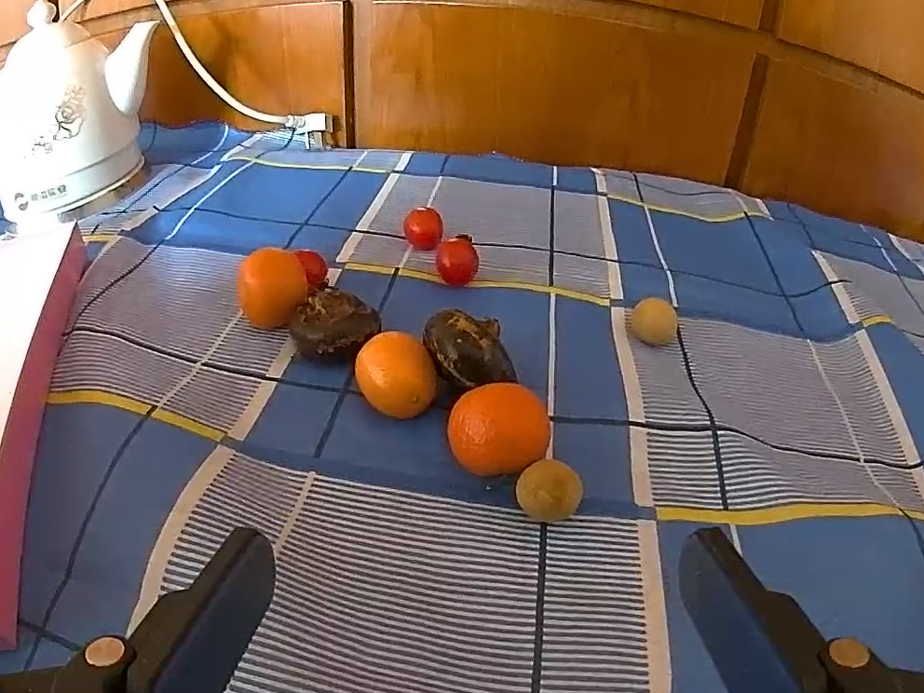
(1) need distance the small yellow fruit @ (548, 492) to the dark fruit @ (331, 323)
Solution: 0.132 metres
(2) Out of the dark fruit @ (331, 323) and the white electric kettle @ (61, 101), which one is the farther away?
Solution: The white electric kettle
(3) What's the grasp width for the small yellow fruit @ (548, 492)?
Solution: 0.025 metres
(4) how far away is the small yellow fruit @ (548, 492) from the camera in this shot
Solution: 0.208 metres
